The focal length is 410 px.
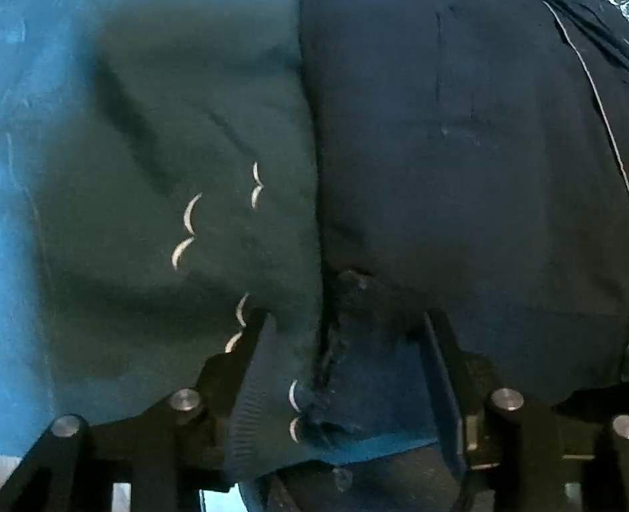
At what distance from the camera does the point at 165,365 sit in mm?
96

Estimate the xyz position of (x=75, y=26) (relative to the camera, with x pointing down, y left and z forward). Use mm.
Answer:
(-74, 82, 106)

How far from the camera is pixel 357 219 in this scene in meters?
0.122

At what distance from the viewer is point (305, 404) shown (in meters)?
0.104

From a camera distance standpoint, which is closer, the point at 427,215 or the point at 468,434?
the point at 468,434

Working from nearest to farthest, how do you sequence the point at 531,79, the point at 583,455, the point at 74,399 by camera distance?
the point at 583,455, the point at 74,399, the point at 531,79

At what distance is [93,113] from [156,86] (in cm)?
2.1

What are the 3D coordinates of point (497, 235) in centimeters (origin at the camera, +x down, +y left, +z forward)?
(-0.7, -6.8, 14.3)

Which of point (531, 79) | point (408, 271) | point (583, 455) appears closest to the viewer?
point (583, 455)

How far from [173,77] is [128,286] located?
65 millimetres

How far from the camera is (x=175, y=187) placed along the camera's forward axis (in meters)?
0.108

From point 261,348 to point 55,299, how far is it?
2.11 inches

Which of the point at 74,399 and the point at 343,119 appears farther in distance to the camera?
the point at 343,119

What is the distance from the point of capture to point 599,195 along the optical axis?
0.178 metres

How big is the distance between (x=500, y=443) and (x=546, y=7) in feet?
1.126

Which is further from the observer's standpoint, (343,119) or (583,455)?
(343,119)

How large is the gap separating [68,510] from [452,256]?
127 mm

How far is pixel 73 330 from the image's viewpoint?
0.089 meters

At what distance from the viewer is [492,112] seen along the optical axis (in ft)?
0.540

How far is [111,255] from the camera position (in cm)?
9.5

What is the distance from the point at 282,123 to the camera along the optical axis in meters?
0.125

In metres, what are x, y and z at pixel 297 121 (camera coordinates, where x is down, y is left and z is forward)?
(-0.043, 0.006, 0.128)

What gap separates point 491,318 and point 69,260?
133mm
